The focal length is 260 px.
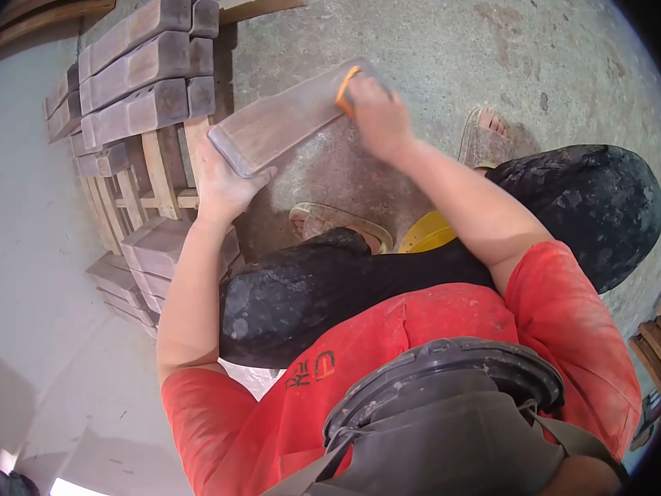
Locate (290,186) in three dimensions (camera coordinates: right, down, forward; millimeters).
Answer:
(-95, -148, 598)

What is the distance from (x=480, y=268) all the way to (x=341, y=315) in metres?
0.21

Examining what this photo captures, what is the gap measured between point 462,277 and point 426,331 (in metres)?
0.17

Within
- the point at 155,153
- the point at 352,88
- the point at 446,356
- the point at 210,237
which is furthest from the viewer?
the point at 155,153

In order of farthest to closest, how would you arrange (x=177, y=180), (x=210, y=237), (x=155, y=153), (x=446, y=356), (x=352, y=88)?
(x=177, y=180), (x=155, y=153), (x=352, y=88), (x=210, y=237), (x=446, y=356)

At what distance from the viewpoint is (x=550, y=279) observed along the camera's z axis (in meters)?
0.15

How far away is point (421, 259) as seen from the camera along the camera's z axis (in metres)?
0.42

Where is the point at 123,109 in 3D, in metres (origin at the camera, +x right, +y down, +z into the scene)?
(-0.355, -0.246, 0.280)

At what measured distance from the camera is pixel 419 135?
460mm

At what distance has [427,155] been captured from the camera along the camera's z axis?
0.960 feet

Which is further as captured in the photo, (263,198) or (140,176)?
(140,176)

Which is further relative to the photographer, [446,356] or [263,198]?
[263,198]

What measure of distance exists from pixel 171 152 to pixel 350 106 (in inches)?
22.83

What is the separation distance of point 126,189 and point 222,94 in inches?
16.99

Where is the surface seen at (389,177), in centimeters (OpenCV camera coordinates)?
(13.2, -15.6, 53.8)

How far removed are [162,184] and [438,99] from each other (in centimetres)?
68.2

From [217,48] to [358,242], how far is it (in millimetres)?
575

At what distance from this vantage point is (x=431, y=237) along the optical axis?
0.49 meters

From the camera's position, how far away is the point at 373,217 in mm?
590

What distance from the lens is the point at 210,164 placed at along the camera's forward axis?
0.27 m

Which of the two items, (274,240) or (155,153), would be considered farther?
(274,240)

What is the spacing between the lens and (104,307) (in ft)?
2.60

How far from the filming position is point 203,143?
10.42 inches
